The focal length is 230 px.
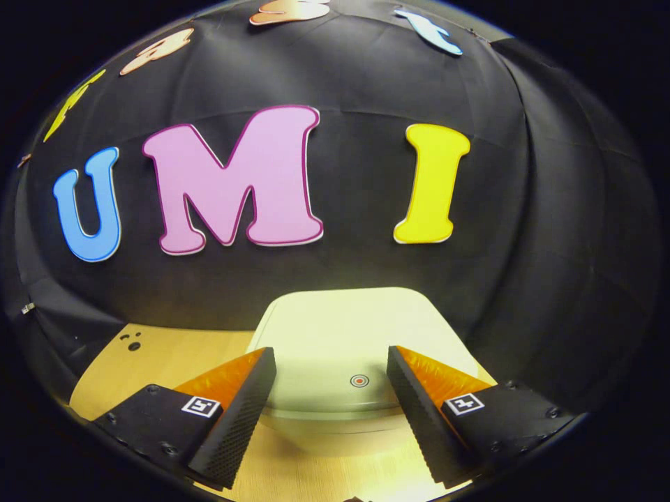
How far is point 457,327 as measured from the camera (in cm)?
65.1

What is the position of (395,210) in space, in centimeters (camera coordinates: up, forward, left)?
(9.1, 43.0, -12.0)

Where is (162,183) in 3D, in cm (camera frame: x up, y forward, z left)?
(15.2, 31.5, 32.8)

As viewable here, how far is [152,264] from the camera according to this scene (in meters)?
0.39

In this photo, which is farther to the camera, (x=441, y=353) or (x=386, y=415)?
(x=441, y=353)

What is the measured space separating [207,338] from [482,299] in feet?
2.86

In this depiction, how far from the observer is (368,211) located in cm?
42.2

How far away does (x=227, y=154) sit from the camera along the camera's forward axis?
0.33 m

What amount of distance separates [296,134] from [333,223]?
20.0 cm

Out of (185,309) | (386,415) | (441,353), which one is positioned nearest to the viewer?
(386,415)

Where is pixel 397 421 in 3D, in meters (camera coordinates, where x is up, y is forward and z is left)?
(-0.136, 0.110, -0.046)

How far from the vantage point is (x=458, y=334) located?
2.199 feet

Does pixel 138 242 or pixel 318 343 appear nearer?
pixel 318 343

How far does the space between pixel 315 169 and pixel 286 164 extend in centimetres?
5.2

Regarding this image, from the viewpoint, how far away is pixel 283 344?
185 millimetres

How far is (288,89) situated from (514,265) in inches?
30.09

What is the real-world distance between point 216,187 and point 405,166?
0.35 meters

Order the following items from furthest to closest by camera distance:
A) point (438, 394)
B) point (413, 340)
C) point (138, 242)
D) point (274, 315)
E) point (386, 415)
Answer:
point (138, 242), point (274, 315), point (413, 340), point (386, 415), point (438, 394)

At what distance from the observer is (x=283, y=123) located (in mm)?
320

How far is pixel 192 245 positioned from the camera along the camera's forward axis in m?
0.39

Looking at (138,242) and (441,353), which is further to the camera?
(138,242)

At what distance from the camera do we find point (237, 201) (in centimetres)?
36.8

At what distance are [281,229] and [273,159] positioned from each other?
148mm
